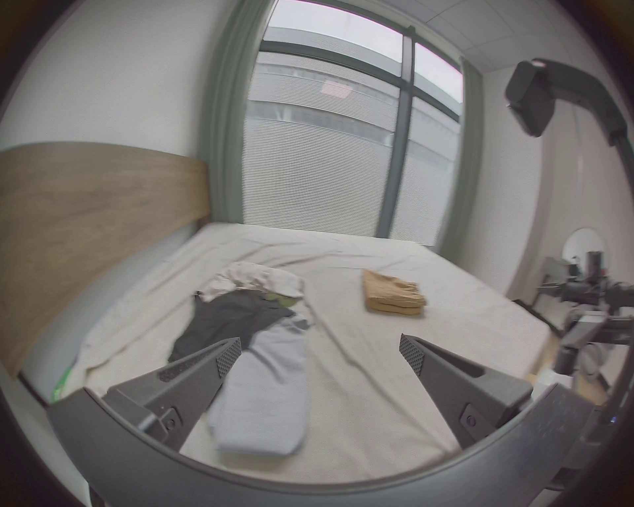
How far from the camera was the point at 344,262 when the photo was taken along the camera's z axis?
2.938 feet

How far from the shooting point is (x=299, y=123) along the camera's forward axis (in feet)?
3.989

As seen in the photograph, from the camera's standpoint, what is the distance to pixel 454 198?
150.0cm

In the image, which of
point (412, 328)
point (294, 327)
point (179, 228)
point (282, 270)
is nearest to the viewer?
point (294, 327)

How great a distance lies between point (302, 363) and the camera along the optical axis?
1.130 feet

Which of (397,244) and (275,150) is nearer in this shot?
(275,150)

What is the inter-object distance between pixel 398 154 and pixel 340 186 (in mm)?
657

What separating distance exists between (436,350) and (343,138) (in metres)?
1.669

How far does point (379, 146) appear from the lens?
4.638ft

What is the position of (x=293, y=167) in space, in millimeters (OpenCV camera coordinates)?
(-190, -728, 1350)

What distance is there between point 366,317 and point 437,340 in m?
0.250

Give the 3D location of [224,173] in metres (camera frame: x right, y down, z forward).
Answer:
(-0.680, -0.595, 1.110)

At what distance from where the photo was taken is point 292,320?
447 millimetres

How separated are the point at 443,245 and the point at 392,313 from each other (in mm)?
1665

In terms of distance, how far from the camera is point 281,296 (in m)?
0.549

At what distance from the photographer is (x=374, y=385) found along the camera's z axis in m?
0.310

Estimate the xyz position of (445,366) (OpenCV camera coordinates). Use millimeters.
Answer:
(51, 45, 50)

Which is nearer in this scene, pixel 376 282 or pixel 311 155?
pixel 376 282

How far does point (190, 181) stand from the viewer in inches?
33.40

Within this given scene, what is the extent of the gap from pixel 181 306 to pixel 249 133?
1.374 metres

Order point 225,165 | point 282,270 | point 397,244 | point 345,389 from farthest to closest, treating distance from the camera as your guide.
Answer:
point 397,244 → point 225,165 → point 282,270 → point 345,389

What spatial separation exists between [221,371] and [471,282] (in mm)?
1374

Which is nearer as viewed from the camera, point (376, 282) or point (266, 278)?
point (266, 278)
